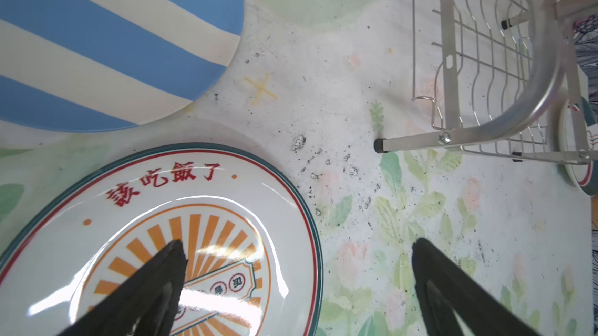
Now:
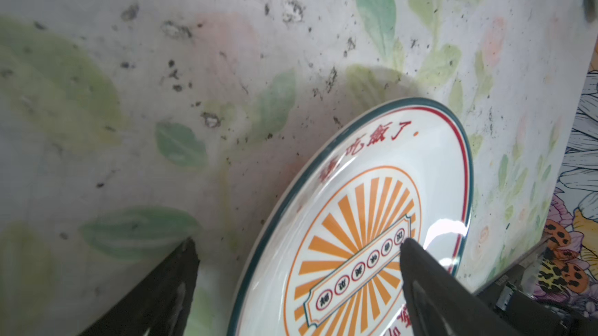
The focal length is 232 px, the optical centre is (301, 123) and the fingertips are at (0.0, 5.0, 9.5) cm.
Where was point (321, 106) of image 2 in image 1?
[362, 215]
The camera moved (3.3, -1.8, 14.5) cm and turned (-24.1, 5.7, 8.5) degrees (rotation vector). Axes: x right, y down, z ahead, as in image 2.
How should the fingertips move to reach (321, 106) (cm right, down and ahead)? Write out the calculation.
In image 1: (362, 215)
Lens distortion: small
Corrected for the turn = (362, 215) rotated by (24.1, -5.7, -8.5) degrees = (339, 105)
Disparity in x = 339 - 321 = 18 px
Pixels from centre = 339 - 301 = 38 px
Depth = (focal length * move right - pixels from centre * move ahead) / disparity = (232 * 3.3 - 38 * 14.5) / 18 = (765.6 - 551) / 18 = 214.6 / 18 = 11.9 cm
Right of the camera = (x - centre x) * depth / focal length = (321 - 301) * 11.9 / 232 = 1.0 cm
Down from the camera = (y - centre y) * depth / focal length = (106 - 123) * 11.9 / 232 = -0.9 cm
From the fingertips = (right, down, depth) - fingertips = (1.0, -0.9, 11.9) - (0.0, 5.0, 9.5) = (1.0, -5.9, 2.4) cm
Between the fingers? no
